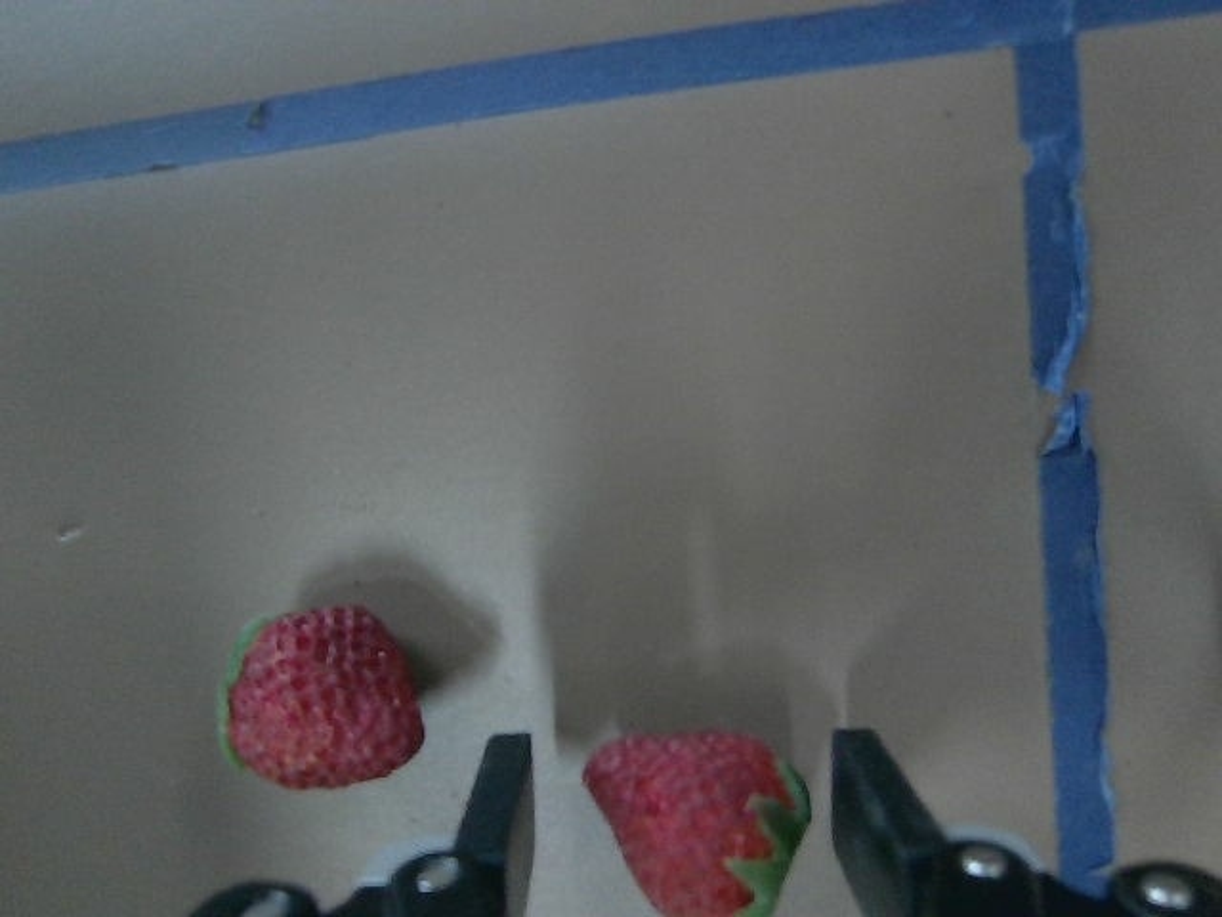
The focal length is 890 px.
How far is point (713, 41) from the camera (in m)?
0.152
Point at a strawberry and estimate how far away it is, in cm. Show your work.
Location: (319, 711)
Endpoints: (221, 722), (409, 677)
Size in pixels = sqrt((409 - 221)^2 + (722 - 677)^2) = 193 px
True size ≈ 3.2 cm
Distance = focal length * true size / size in pixels = 890 * 3.2 / 193 = 14.8 cm
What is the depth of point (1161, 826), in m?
0.156
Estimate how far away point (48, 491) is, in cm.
17.8
